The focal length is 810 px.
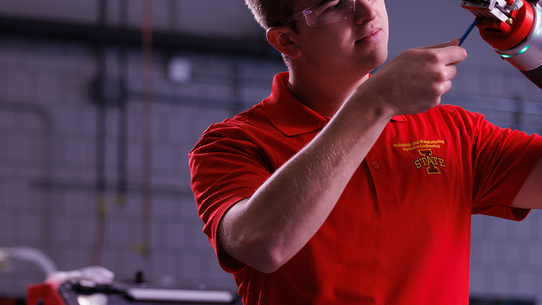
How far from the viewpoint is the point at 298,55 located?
142 cm

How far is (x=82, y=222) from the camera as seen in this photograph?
5.25 metres

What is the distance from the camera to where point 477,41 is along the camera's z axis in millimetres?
6271

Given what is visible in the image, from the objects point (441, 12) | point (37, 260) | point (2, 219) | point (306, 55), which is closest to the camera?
point (306, 55)

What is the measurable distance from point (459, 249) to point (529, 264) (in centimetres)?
529

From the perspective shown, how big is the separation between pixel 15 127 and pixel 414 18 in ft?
9.66

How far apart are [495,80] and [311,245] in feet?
17.9

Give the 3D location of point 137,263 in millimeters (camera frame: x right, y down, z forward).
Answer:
(-851, 709, 5284)

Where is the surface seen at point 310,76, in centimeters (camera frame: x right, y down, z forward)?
(7, -13, 142)

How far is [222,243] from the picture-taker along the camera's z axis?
1135 millimetres

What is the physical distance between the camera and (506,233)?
6.21 meters

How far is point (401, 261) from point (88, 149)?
4371mm

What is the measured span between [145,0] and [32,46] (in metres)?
0.80

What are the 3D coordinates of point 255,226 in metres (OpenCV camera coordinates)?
(-0.02, 0.09, 1.05)

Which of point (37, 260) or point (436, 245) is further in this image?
point (37, 260)

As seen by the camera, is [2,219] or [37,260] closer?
[37,260]

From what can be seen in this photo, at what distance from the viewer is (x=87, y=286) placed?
214cm

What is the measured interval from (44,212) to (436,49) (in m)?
4.48

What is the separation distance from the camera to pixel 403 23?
6.03 m

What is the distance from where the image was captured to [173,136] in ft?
18.1

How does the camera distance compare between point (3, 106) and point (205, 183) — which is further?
point (3, 106)

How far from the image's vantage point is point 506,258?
6.18 metres

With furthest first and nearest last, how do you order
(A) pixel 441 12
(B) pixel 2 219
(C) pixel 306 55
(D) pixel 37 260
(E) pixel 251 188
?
(A) pixel 441 12 → (B) pixel 2 219 → (D) pixel 37 260 → (C) pixel 306 55 → (E) pixel 251 188
